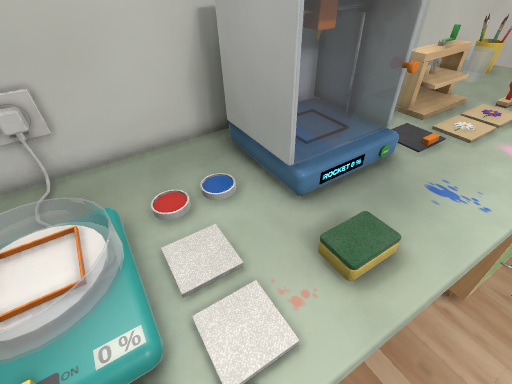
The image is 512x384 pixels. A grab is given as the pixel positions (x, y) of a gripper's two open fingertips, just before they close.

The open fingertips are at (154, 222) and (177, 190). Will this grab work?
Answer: Yes

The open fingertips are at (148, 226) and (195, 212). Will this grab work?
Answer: No

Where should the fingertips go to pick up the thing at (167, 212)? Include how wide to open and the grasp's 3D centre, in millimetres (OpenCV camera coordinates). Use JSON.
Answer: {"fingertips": [[146, 213], [195, 199]], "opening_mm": 85, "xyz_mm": [-145, 25, 474]}

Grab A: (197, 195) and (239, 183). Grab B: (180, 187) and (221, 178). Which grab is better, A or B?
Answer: A

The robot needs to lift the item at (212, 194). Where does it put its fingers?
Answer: [[195, 191], [241, 184]]

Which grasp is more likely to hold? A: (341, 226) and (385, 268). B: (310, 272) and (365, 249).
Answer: A

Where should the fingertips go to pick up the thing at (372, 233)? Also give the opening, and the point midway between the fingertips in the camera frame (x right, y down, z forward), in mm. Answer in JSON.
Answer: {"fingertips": [[313, 241], [369, 282]], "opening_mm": 89, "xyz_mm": [112, 92, 370]}

